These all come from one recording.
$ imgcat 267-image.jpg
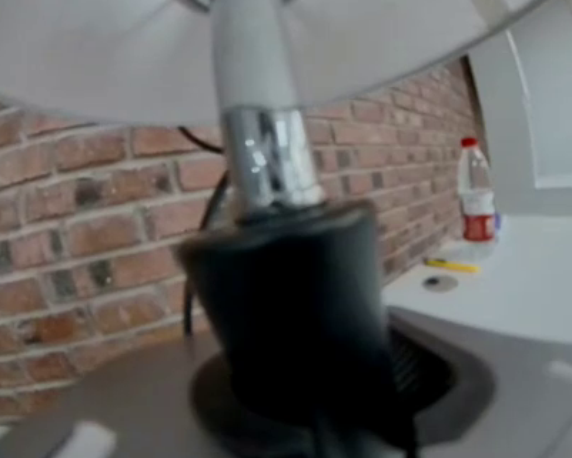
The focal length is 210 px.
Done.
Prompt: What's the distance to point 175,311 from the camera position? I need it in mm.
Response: Approximately 324 millimeters

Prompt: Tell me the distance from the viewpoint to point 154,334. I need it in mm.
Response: Approximately 311 millimeters

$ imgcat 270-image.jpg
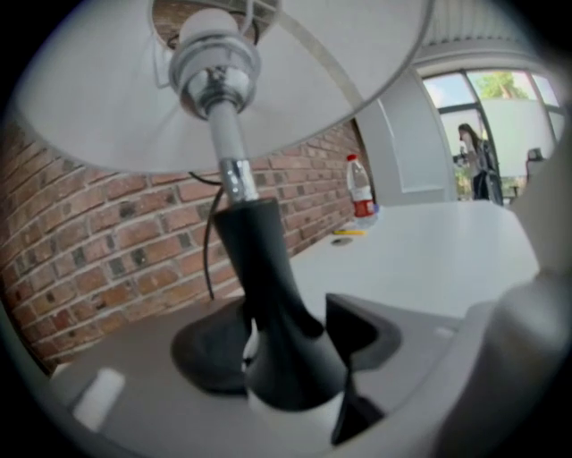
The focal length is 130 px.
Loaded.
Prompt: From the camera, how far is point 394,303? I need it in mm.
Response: Approximately 116 millimeters

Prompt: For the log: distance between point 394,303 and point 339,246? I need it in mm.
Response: Approximately 195 millimeters

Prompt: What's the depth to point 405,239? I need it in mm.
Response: Approximately 239 millimeters

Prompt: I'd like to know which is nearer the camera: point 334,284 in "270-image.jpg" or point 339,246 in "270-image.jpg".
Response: Point 334,284 in "270-image.jpg"

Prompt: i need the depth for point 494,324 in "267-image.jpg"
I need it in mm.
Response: Approximately 161 millimeters

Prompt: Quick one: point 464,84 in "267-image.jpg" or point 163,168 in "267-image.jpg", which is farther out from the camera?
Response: Point 464,84 in "267-image.jpg"

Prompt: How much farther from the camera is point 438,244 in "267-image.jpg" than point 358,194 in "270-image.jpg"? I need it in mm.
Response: 300 millimeters

